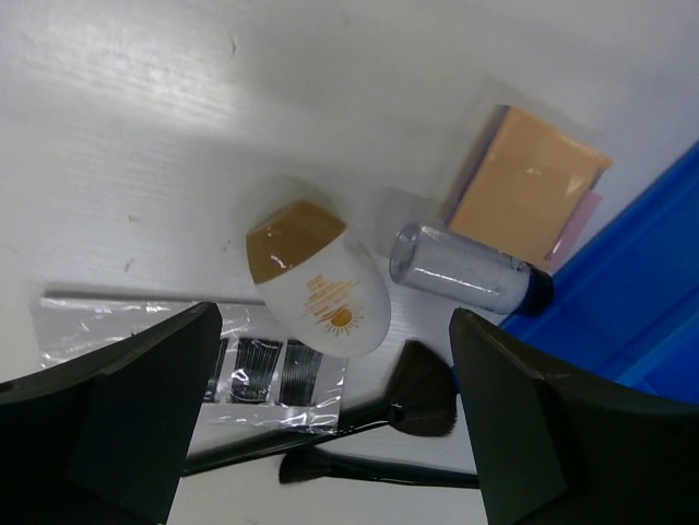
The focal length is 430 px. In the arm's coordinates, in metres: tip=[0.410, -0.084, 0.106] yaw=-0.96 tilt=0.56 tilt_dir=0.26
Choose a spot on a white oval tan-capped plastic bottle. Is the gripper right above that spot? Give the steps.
White oval tan-capped plastic bottle: pixel (317, 278)
Spot straight below the gripper: (309, 253)
Error right in the picture: about 0.004 m
Error up in the picture: about -0.014 m
Picture right, in the arm's axes = (cos(yaw), sin(yaw)) = (cos(-0.96), sin(-0.96)) = (0.574, -0.819)
Picture up, in the arm's axes = (-sin(yaw), cos(yaw)) = (0.819, 0.574)
Move = error right * picture right + error up * picture up = 0.004 * (0.574, -0.819) + (-0.014) * (0.819, 0.574) = (-0.009, -0.011) m
Goal = tip + move = (0.410, -0.084) + (-0.009, -0.011) = (0.401, -0.095) m
Distance to move = sqrt((-0.009)^2 + (-0.011)^2) = 0.014 m
Lined up (within 0.02 m)? 0.014 < 0.02, so yes
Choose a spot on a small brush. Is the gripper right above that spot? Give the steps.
Small brush: pixel (309, 464)
Spot straight below the gripper: (309, 253)
Error right in the picture: about -0.002 m
Error up in the picture: about -0.160 m
Picture right, in the arm's axes = (cos(yaw), sin(yaw)) = (cos(-0.96), sin(-0.96)) = (0.574, -0.819)
Picture up, in the arm's axes = (-sin(yaw), cos(yaw)) = (0.819, 0.574)
Move = error right * picture right + error up * picture up = -0.002 * (0.574, -0.819) + (-0.160) * (0.819, 0.574) = (-0.132, -0.090) m
Goal = tip + move = (0.410, -0.084) + (-0.132, -0.090) = (0.278, -0.174) m
Distance to move = sqrt((-0.132)^2 + (-0.090)^2) = 0.160 m
Lined up (within 0.02 m)? 0.160 >= 0.02, so no
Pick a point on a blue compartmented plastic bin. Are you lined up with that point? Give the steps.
Blue compartmented plastic bin: pixel (623, 317)
Spot straight below the gripper: (309, 253)
Error right in the picture: about 0.155 m
Error up in the picture: about -0.033 m
Picture right, in the arm's axes = (cos(yaw), sin(yaw)) = (cos(-0.96), sin(-0.96)) = (0.574, -0.819)
Picture up, in the arm's axes = (-sin(yaw), cos(yaw)) = (0.819, 0.574)
Move = error right * picture right + error up * picture up = 0.155 * (0.574, -0.819) + (-0.033) * (0.819, 0.574) = (0.062, -0.146) m
Goal = tip + move = (0.410, -0.084) + (0.062, -0.146) = (0.472, -0.230) m
Distance to move = sqrt(0.062^2 + (-0.146)^2) = 0.159 m
Lined up (within 0.02 m)? 0.159 >= 0.02, so no
